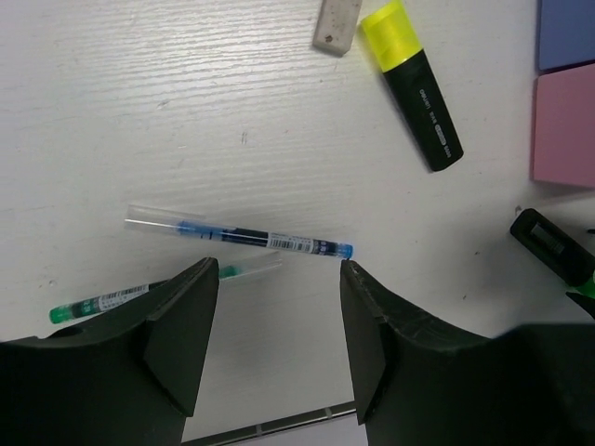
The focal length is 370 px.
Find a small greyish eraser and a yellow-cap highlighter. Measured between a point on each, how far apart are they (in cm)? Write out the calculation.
Small greyish eraser: at (337, 19), depth ≈ 20.2 cm
Yellow-cap highlighter: at (395, 45), depth ≈ 20.8 cm
Offset in the image plane ≈ 3.6 cm
Depth offset = 20.8 - 20.2 = 0.6 cm
Total distance = sqrt(offset in the image plane^2 + depth offset^2) = sqrt(3.6^2 + 0.6^2) = 3.6 cm
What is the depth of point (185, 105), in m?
0.208
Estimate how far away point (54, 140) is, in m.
0.199
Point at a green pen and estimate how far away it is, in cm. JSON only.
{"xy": [258, 264], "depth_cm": 23.7}
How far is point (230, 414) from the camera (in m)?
0.259
